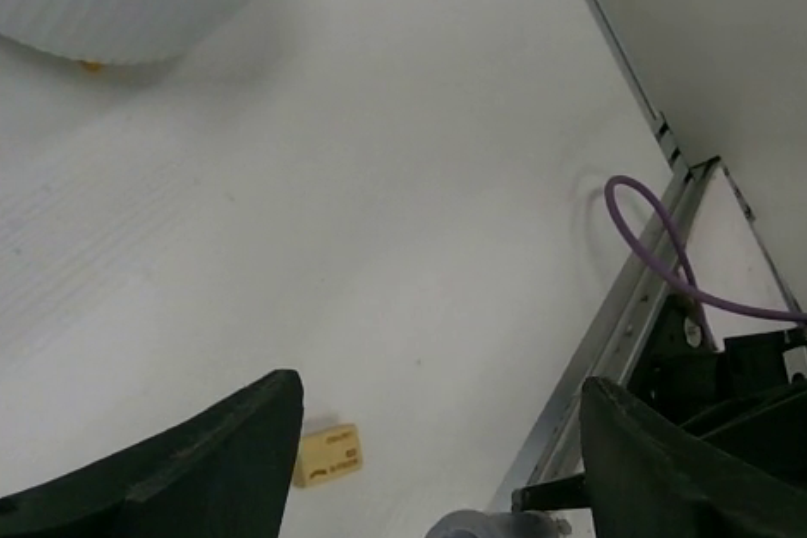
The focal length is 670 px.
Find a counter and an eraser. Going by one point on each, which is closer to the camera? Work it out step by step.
Counter: at (351, 196), depth ≈ 35.4 cm
Eraser: at (328, 456), depth ≈ 30.5 cm
Comparison: 30.5 < 35.4
Closer to the camera: eraser
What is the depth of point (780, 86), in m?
0.665
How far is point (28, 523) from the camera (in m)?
0.066
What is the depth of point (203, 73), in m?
0.304
